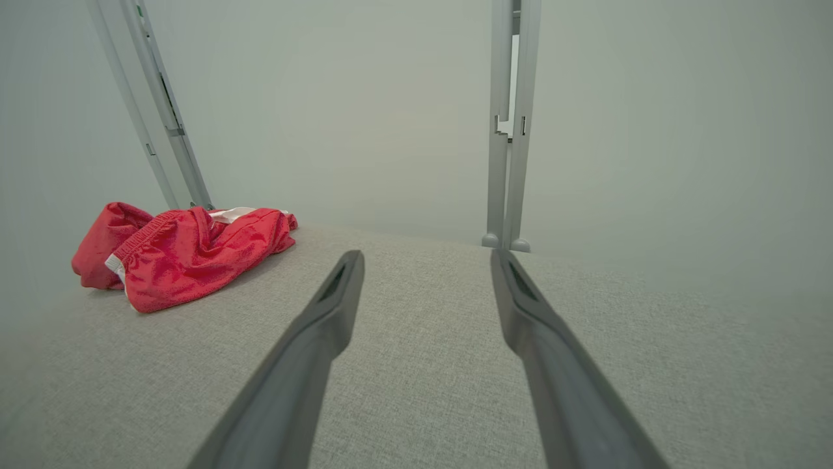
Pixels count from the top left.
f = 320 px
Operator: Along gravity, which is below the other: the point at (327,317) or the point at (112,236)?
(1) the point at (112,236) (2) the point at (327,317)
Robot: 1
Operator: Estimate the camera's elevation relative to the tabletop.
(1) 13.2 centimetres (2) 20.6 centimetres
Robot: 2
